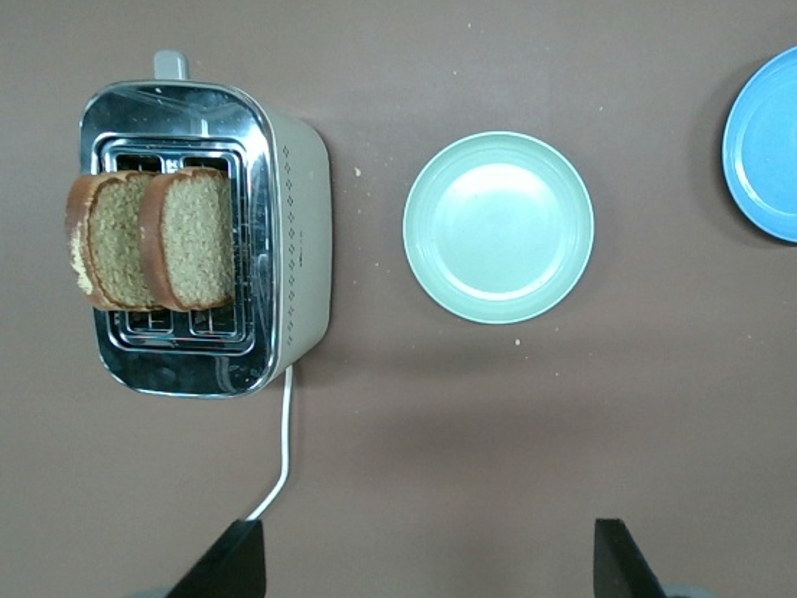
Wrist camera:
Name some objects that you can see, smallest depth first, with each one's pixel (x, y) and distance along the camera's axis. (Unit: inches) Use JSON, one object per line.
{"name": "bread slice", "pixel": [101, 226], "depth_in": 15.6}
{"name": "bread slice", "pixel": [185, 215], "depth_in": 16.0}
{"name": "silver toaster", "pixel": [277, 168], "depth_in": 17.1}
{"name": "blue plate", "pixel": [498, 226], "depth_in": 23.6}

